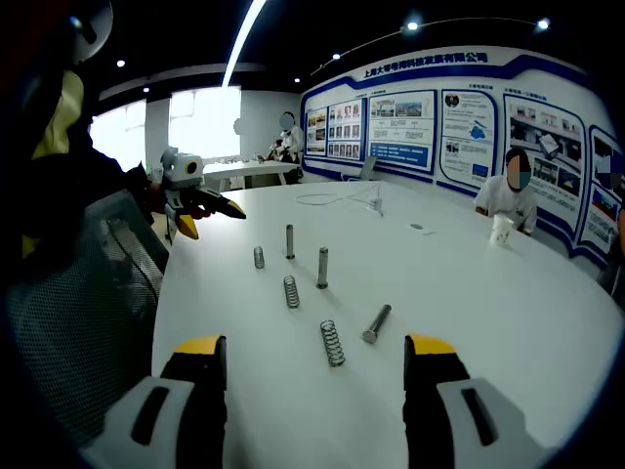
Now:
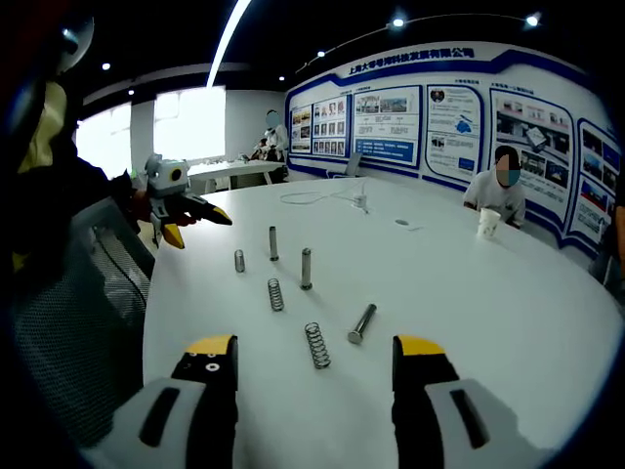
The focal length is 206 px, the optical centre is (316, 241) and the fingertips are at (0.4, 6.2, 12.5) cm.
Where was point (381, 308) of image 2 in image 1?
[394, 308]
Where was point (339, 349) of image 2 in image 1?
[352, 347]
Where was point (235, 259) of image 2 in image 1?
[255, 255]
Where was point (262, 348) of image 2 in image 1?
[274, 345]
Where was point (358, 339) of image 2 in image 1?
[373, 338]
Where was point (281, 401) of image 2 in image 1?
[293, 397]
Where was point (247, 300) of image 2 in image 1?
[262, 296]
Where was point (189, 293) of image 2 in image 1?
[203, 287]
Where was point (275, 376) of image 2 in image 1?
[288, 373]
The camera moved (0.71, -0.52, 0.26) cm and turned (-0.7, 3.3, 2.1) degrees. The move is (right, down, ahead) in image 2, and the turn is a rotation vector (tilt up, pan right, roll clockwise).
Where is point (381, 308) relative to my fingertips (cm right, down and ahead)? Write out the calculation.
Match in image 1: (394, 308)
Lens distortion: small
Without the rotation = (394, 308) rotated by (0.7, -3.3, -2.1) degrees = (383, 301)
Parallax in y = 301 - 308 = -7 px, too small to triangulate
Depth by eye ≈ 24.5 cm
Right of the camera ≈ 8.3 cm
Down from the camera ≈ 8.6 cm
Offset = (right, down, depth) - fingertips = (8.3, 8.6, 24.5) - (0.4, 6.2, 12.5) = (7.9, 2.4, 12.0) cm
Between the fingers? no
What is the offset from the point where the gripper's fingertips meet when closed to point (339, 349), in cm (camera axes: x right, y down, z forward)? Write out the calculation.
Match in image 1: (352, 347)
Lens distortion: small
Without the rotation = (352, 347) rotated by (0.7, -3.3, -2.1) degrees = (343, 342)
Parallax in y = 342 - 349 = -7 px, too small to triangulate
Depth by eye ≈ 19.0 cm
Right of the camera ≈ 2.4 cm
Down from the camera ≈ 11.1 cm
Offset = (right, down, depth) - fingertips = (2.4, 11.1, 19.0) - (0.4, 6.2, 12.5) = (2.0, 4.9, 6.5) cm
Between the fingers? no
